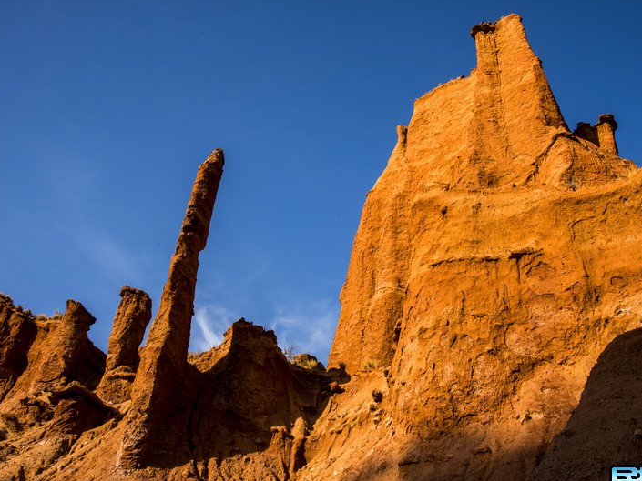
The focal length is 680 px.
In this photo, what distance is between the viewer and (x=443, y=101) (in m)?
31.3

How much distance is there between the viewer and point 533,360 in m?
15.6

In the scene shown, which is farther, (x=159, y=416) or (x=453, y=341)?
(x=159, y=416)

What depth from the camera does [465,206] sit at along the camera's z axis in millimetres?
19082

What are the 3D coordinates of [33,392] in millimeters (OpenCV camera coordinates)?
(-11405, 6028, 26738)

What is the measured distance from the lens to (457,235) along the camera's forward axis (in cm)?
1880

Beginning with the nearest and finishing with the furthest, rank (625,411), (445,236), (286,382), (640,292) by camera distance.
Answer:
(625,411) → (640,292) → (445,236) → (286,382)

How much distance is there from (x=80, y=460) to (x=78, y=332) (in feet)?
26.0

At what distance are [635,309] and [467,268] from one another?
178 inches

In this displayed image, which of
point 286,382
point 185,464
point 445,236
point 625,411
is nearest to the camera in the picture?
point 625,411

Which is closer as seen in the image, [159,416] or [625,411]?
[625,411]

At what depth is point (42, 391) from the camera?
87.3 ft

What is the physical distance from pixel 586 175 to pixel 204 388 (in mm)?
15952

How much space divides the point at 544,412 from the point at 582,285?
3.41 metres

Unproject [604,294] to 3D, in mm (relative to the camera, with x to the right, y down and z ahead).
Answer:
(6554, 1243, 15724)

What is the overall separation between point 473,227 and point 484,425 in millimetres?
5724

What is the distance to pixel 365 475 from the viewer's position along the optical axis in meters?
17.1

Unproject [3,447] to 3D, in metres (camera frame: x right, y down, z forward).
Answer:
(-11.02, 7.20, 23.38)

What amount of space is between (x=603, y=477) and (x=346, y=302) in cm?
1891

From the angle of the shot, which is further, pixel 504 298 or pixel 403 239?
pixel 403 239

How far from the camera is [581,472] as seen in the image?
429 inches

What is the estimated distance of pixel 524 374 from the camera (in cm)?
1555

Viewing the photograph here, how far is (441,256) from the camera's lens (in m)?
18.8
